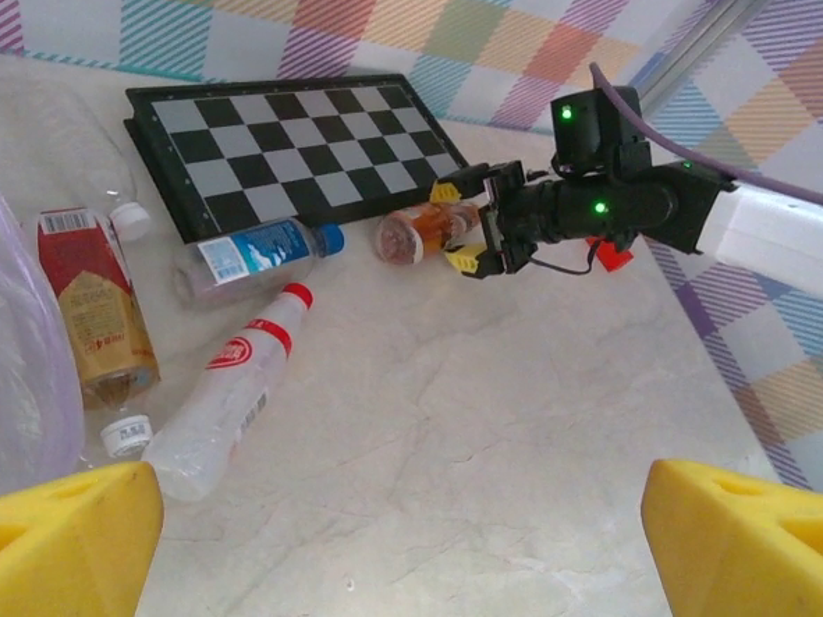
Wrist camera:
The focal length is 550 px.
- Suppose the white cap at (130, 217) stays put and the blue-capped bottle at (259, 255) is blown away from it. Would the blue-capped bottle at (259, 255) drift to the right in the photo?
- Yes
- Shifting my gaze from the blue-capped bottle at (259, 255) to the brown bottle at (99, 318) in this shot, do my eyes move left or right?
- Left
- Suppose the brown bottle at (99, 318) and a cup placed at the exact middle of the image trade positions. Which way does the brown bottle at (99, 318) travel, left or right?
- Right
